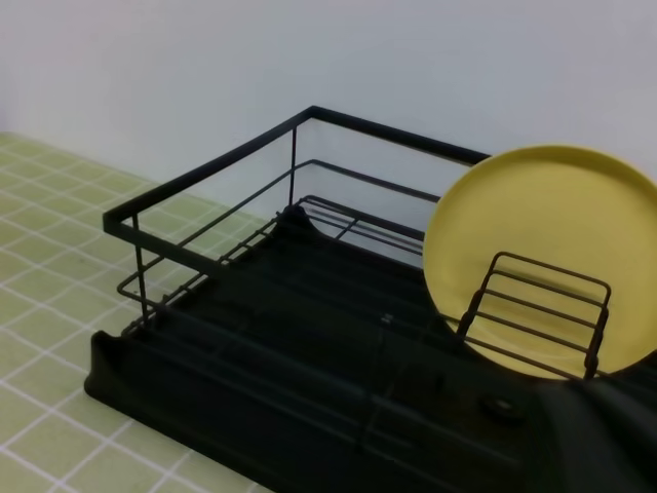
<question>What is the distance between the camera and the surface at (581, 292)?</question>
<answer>approx. 46.9 cm</answer>
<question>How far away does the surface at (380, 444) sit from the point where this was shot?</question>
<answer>approx. 39.6 cm</answer>
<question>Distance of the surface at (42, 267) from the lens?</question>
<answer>approx. 53.0 cm</answer>
